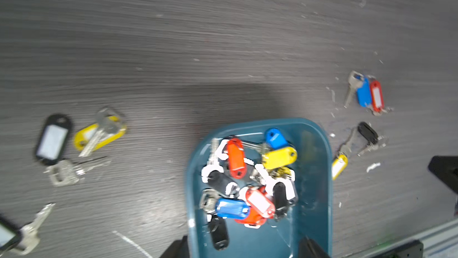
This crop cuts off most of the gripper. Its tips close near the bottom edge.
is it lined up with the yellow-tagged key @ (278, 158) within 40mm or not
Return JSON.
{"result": false}
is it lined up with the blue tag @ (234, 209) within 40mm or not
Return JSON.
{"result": false}
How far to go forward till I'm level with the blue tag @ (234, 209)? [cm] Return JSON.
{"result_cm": 11.6}
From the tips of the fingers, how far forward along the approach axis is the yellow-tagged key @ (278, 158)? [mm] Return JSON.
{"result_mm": 153}
